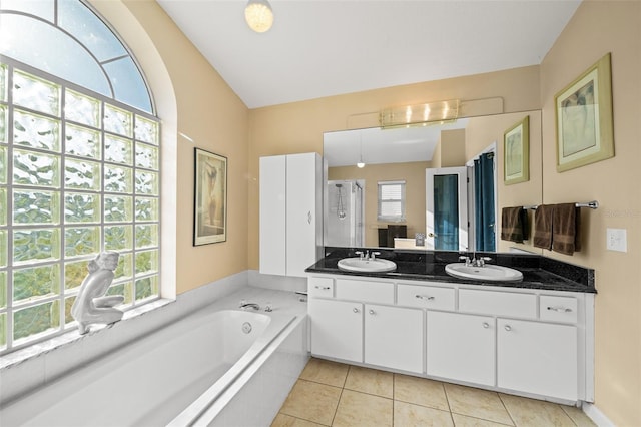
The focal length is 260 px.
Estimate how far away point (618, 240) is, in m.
1.40
